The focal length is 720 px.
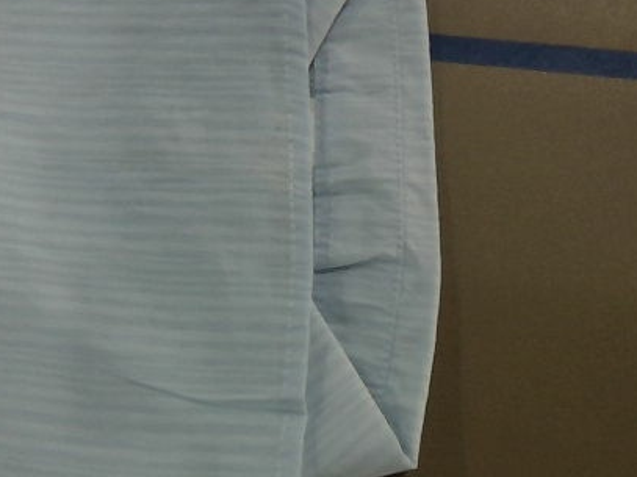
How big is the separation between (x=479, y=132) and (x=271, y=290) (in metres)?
0.088

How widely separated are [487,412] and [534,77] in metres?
0.114

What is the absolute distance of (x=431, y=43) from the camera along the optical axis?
9.95 inches

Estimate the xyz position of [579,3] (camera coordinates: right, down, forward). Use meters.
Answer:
(0.091, -0.081, 0.249)

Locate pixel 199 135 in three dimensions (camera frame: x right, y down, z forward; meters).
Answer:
(-0.041, -0.036, 0.254)

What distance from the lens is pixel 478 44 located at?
25.1 cm

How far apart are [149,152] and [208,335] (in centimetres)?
6.7

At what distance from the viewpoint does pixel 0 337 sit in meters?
0.249

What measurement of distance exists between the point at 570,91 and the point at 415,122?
5.4cm

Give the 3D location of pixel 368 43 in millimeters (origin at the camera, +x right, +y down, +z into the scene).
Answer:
(18, -68, 255)

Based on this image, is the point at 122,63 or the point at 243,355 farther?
the point at 122,63

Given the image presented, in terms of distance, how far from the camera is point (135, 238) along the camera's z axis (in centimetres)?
24.9

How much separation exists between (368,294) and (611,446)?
0.090 metres

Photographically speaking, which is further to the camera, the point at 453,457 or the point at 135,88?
the point at 135,88

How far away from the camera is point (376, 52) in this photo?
25.4 centimetres

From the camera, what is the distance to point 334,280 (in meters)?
0.240

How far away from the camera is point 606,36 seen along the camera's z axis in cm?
24.5

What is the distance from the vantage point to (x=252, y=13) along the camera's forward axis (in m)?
0.262

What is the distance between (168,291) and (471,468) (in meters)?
0.114

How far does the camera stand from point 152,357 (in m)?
0.240
